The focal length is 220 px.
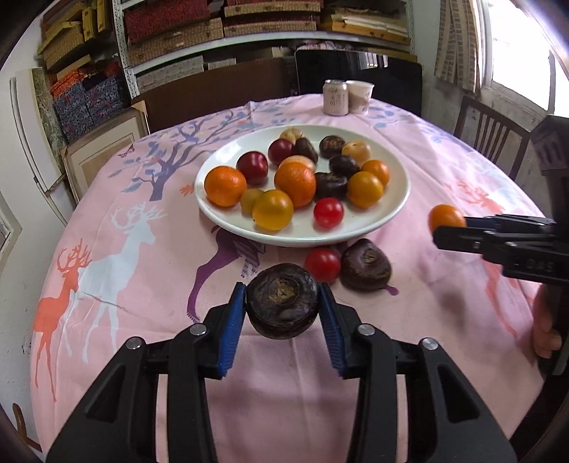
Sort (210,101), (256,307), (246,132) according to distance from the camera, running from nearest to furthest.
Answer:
(256,307), (246,132), (210,101)

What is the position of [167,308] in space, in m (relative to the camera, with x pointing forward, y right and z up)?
(0.167, -0.101, -0.066)

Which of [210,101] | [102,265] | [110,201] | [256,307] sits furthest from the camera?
[210,101]

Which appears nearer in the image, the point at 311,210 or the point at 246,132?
the point at 311,210

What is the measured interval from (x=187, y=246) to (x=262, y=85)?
3.819ft

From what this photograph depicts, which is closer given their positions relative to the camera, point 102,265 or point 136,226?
point 102,265

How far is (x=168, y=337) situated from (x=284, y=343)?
0.095 metres

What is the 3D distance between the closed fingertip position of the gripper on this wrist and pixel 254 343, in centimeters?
5.2

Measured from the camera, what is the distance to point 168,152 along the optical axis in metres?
0.413

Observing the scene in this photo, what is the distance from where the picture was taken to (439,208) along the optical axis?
0.485ft

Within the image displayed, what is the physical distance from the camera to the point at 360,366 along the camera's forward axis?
6.0cm

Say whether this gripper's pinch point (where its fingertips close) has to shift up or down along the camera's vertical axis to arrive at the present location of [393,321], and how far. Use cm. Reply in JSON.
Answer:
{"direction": "down", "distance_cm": 3.3}

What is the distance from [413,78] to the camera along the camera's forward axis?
1039mm

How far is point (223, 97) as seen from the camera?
1.008 m

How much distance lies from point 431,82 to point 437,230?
1742 mm

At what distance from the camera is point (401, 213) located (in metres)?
0.227

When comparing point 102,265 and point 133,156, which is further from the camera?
point 133,156

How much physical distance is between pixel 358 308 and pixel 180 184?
0.296m

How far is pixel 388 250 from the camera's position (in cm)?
19.3

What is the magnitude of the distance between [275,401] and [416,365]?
0.099 metres

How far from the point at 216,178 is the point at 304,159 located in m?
0.107

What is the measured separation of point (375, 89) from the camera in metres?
1.073

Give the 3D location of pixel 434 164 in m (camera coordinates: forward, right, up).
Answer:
(0.290, 0.260, 0.119)

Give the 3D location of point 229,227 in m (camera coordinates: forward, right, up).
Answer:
(0.181, -0.043, 0.006)

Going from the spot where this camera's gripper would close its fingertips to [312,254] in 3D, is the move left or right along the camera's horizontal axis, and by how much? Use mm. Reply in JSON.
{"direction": "right", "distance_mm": 24}

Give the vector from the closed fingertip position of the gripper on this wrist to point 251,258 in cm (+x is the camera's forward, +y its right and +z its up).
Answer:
(7.4, -2.8, 1.2)

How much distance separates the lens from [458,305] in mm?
138
